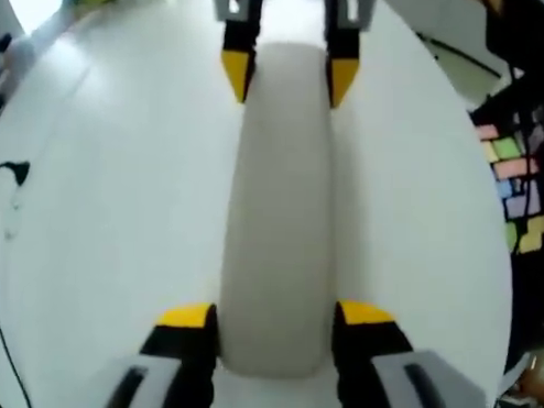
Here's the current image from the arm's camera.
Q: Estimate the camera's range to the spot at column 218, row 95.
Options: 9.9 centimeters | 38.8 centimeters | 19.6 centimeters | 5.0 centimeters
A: 19.6 centimeters
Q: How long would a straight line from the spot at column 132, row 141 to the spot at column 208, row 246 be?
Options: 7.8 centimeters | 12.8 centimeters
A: 12.8 centimeters
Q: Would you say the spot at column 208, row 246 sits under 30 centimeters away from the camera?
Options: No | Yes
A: Yes
